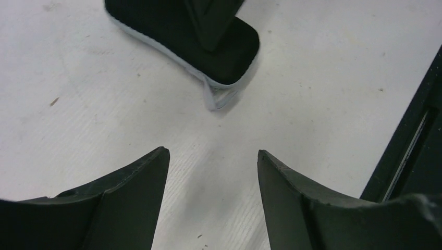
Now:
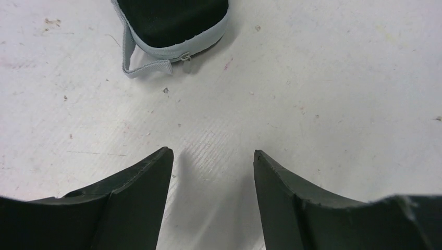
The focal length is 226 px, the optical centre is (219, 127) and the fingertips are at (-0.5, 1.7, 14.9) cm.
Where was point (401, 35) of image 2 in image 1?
[360, 36]
